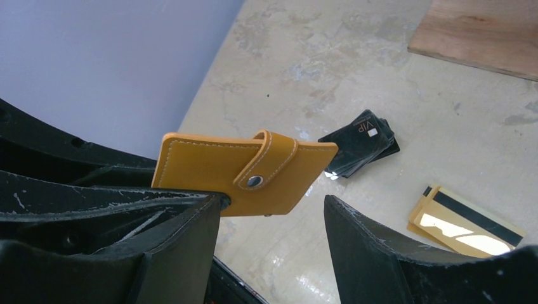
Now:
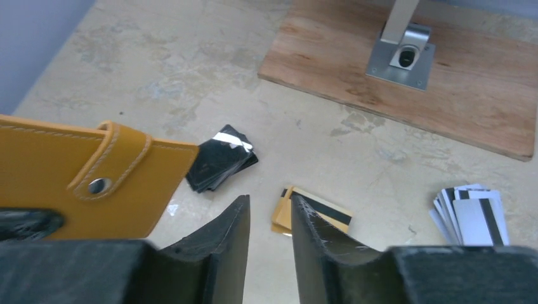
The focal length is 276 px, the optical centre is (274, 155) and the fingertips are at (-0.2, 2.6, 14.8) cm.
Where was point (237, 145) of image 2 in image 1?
[376, 133]
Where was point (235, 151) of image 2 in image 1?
[373, 139]
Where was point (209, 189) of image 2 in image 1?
[343, 176]
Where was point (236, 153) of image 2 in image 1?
[374, 142]
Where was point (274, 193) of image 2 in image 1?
[415, 190]
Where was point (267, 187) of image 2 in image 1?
[407, 181]
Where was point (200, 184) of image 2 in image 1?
[334, 171]
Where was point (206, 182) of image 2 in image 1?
[341, 169]
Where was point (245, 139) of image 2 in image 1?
[386, 125]
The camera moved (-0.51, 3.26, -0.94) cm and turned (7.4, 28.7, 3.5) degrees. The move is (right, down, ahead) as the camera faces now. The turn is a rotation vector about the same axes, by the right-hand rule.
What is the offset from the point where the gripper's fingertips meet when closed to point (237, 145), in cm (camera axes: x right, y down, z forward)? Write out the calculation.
In image 1: (376, 133)
Lens distortion: small
Corrected for the turn = (376, 133) rotated by (-7.4, -28.7, -3.5) degrees = (233, 168)
Shift in y = 168 - 145 = 23 px
Pixels from centre = 168 - 155 = 13 px
Depth = (focal length × move down - pixels from centre × move ahead) / shift = (276 × 3.26 - 13 × (-0.94)) / 23 = (899.76 - (-12.22)) / 23 = 911.98 / 23 = 39.7 cm
Right of the camera = (x - centre x) × depth / focal length = (237 - 274) × 39.7 / 276 = -5.3 cm
Down from the camera = (y - centre y) × depth / focal length = (145 - 155) × 39.7 / 276 = -1.4 cm
Offset = (right, down, depth) - fingertips = (-5.3, -1.4, 39.7) - (-0.2, 2.6, 14.8) = (-5.1, -4.0, 24.9) cm
Between the fingers? no
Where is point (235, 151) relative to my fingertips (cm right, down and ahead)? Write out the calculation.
In image 1: (373, 139)
Lens distortion: small
Corrected for the turn = (373, 139) rotated by (-7.4, -28.7, -3.5) degrees = (230, 174)
Shift in y = 174 - 151 = 23 px
Pixels from centre = 174 - 155 = 19 px
Depth = (focal length × move down - pixels from centre × move ahead) / shift = (276 × 3.26 - 19 × (-0.94)) / 23 = (899.76 - (-17.86)) / 23 = 917.62 / 23 = 39.9 cm
Right of the camera = (x - centre x) × depth / focal length = (235 - 274) × 39.9 / 276 = -5.6 cm
Down from the camera = (y - centre y) × depth / focal length = (151 - 155) × 39.9 / 276 = -0.6 cm
Offset = (right, down, depth) - fingertips = (-5.6, -0.6, 39.9) - (-0.2, 2.6, 14.8) = (-5.4, -3.2, 25.1) cm
Between the fingers? no
